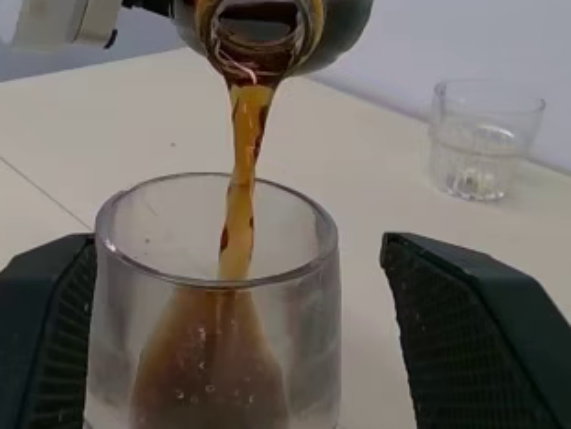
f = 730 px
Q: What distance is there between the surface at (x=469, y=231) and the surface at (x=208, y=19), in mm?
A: 433 millimetres
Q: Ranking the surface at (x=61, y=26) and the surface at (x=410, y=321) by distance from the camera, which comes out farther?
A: The surface at (x=61, y=26)
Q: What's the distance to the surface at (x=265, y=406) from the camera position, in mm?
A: 168 millimetres
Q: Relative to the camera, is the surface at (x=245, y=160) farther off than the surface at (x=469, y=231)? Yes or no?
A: No
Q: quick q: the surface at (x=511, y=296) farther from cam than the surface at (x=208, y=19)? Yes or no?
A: No
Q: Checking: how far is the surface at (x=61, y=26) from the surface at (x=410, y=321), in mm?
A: 114 millimetres
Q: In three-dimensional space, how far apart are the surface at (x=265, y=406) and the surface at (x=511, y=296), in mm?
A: 98 millimetres
